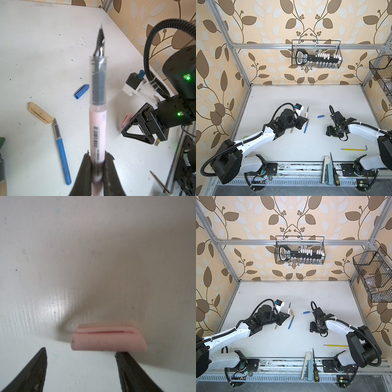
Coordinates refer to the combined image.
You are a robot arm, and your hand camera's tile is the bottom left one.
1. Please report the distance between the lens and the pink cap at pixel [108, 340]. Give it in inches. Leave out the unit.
3
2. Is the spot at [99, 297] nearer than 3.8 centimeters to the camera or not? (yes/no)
no
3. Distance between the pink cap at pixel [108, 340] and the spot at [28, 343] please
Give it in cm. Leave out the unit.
9
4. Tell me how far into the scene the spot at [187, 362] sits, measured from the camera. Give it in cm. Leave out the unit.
10
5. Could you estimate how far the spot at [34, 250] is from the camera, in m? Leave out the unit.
0.08
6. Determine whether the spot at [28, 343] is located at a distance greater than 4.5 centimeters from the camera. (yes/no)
yes
